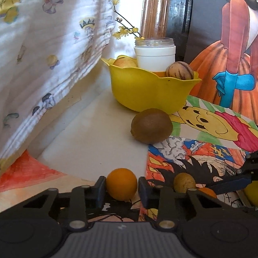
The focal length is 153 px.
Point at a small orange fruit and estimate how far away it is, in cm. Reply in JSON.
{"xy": [122, 186], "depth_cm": 13.8}
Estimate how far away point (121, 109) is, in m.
0.31
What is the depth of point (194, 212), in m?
0.07
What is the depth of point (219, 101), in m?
0.62
